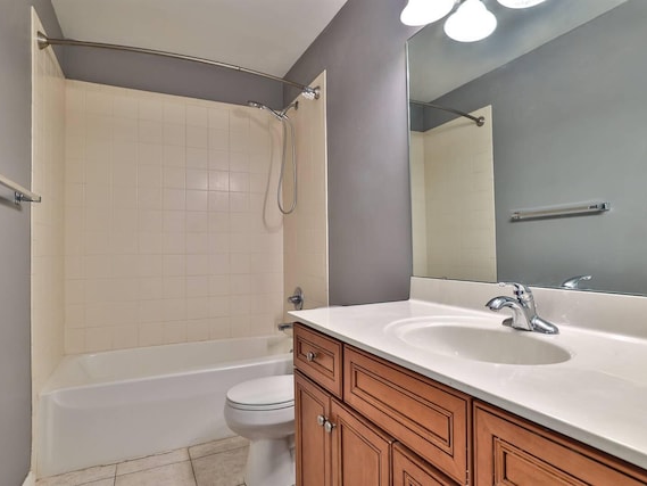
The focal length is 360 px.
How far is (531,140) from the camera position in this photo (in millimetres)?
1123

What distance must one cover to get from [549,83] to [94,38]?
2688mm

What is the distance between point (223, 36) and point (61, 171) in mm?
1330

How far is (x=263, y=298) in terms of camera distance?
9.50ft

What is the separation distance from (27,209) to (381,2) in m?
1.89

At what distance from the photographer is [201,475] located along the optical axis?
1707 mm

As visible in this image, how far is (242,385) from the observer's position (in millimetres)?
1714

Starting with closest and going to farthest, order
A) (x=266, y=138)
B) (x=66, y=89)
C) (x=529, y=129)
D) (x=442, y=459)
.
(x=442, y=459), (x=529, y=129), (x=66, y=89), (x=266, y=138)

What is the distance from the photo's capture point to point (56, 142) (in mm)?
2149

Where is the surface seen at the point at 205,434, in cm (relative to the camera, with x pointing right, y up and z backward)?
(-64, -104, -197)

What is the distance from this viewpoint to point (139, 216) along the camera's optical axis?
8.39 feet

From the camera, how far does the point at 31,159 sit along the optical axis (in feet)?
5.52

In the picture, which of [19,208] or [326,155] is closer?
[19,208]

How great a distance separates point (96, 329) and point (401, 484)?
2.37m

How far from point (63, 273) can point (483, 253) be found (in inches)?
97.3

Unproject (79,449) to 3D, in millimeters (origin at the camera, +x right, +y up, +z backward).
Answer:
(-1173, -989, -1760)

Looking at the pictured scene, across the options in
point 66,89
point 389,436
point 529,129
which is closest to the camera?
point 389,436

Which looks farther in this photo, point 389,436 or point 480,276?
point 480,276

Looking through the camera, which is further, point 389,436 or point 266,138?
point 266,138

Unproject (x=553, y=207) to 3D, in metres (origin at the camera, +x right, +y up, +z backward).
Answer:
(0.69, 0.10, -1.05)

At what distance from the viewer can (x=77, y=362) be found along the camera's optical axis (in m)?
2.23

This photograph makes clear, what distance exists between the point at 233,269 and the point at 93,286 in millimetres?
918

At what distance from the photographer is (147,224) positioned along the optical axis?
2.58m
